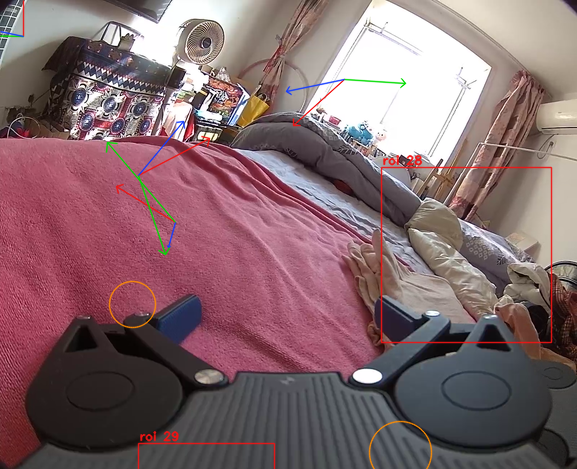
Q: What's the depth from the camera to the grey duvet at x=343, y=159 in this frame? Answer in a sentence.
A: The distance from the camera to the grey duvet at x=343, y=159 is 39.6 inches.
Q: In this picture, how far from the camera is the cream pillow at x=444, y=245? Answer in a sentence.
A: Judging by eye, the cream pillow at x=444, y=245 is 31.3 inches from the camera.
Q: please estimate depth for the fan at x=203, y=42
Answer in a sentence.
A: The fan at x=203, y=42 lies at roughly 40.2 inches from the camera.
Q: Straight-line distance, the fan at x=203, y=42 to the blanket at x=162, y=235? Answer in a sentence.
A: The distance from the fan at x=203, y=42 to the blanket at x=162, y=235 is 51.6 inches.
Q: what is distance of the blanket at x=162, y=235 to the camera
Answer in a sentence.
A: The blanket at x=162, y=235 sits 6.9 inches from the camera.
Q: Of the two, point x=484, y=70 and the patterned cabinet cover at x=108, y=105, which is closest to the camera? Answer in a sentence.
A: Between point x=484, y=70 and the patterned cabinet cover at x=108, y=105, the lens is nearest to the patterned cabinet cover at x=108, y=105.
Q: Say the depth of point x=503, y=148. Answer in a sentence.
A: The range from the camera to point x=503, y=148 is 70.6 inches.
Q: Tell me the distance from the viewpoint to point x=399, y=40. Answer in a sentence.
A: Point x=399, y=40 is at a depth of 92.5 inches.
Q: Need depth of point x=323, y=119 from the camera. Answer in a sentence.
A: The depth of point x=323, y=119 is 109.2 inches.
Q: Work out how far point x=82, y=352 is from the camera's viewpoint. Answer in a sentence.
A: The z-distance from the camera to point x=82, y=352 is 2.2 inches.
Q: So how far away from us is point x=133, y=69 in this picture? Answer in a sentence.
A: In this image, the depth of point x=133, y=69 is roughly 35.8 inches.
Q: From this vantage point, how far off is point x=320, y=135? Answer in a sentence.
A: From where the picture was taken, point x=320, y=135 is about 39.8 inches away.
